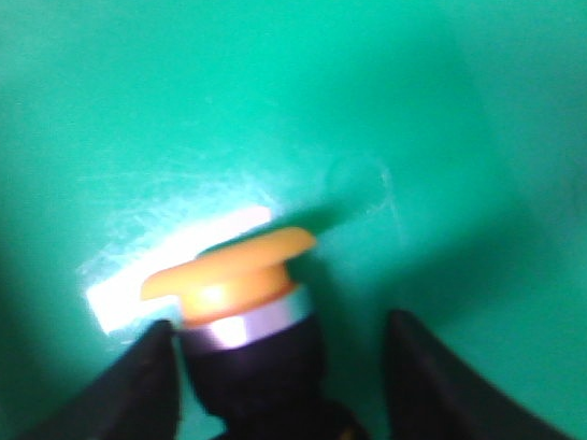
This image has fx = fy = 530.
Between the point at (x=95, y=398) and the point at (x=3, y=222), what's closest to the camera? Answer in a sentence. Of the point at (x=95, y=398) and the point at (x=3, y=222), the camera is closer to the point at (x=95, y=398).
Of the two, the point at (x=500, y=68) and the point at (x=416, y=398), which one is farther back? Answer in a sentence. Of the point at (x=500, y=68) and the point at (x=416, y=398), the one with the larger depth is the point at (x=500, y=68).
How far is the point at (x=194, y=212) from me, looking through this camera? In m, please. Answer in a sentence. In this image, the depth of the point at (x=194, y=212) is roughly 0.133 meters.
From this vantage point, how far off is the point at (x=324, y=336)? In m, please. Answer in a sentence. The distance between the lens and the point at (x=324, y=336) is 0.131 meters.
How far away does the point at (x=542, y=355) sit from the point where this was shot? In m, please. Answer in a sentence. The camera is separated from the point at (x=542, y=355) by 0.129 meters.
